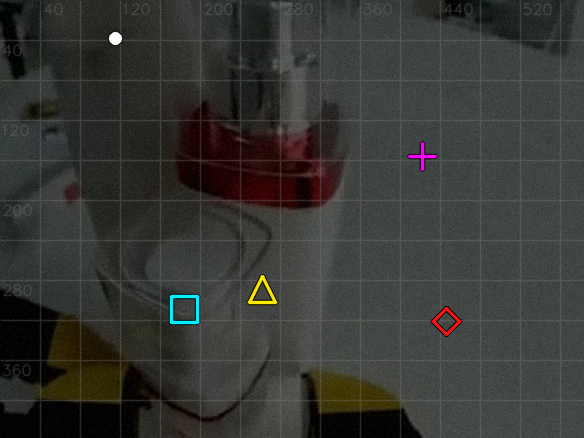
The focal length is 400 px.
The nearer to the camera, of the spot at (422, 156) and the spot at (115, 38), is the spot at (115, 38).
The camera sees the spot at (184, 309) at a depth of 66 mm.
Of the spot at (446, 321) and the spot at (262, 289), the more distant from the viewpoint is the spot at (446, 321).
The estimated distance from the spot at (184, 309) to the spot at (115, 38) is 68 mm.
